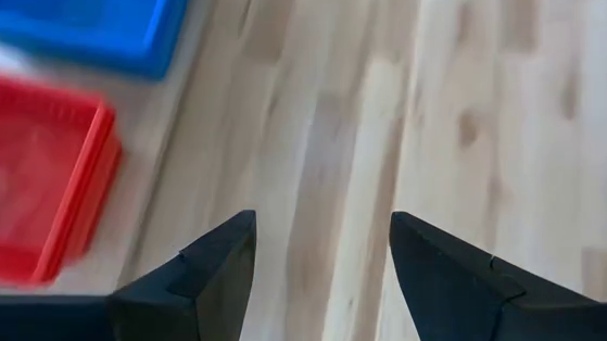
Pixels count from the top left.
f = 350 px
The gap from the gripper tips to the red baskets at <23, 186> is around 0.267 m.
